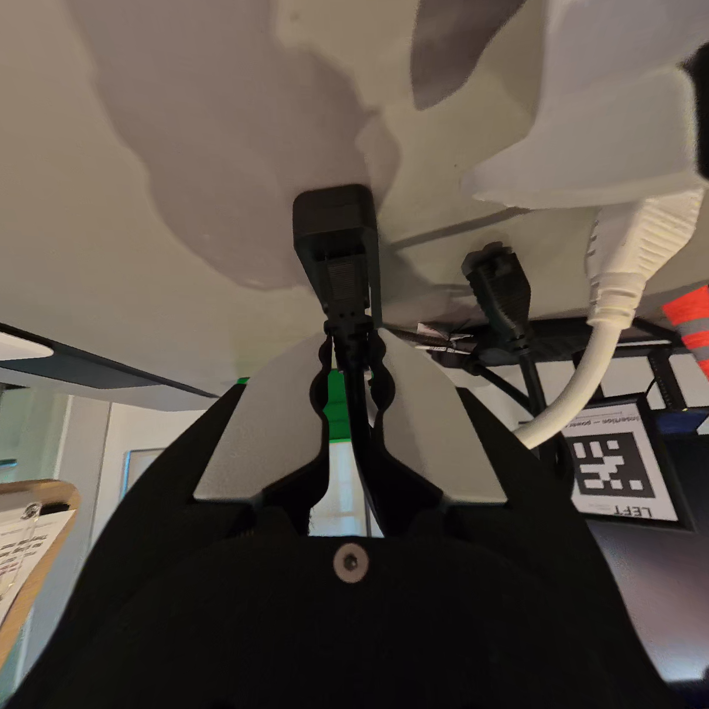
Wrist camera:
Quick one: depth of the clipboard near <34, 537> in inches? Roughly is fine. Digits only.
10
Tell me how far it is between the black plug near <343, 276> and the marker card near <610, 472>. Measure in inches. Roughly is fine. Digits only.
38
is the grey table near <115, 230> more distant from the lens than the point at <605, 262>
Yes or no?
yes
